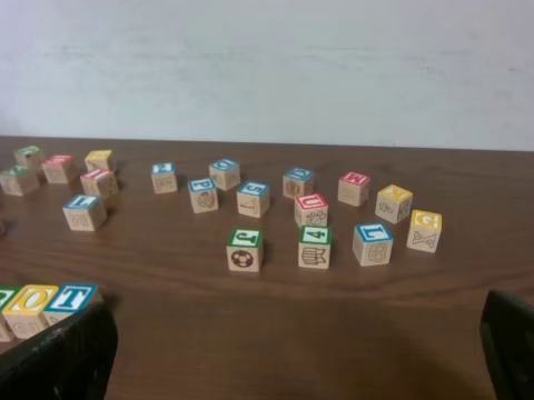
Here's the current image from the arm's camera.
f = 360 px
How wide does the cube @ [245, 248] measure?
1) 3 cm
2) 6 cm
1
I want to know how far the block @ [372, 233] is from the cube @ [245, 248].
1) 12 cm
2) 19 cm
1
is the block @ [372, 233] thinner than 5.3 cm across
1) No
2) Yes
2
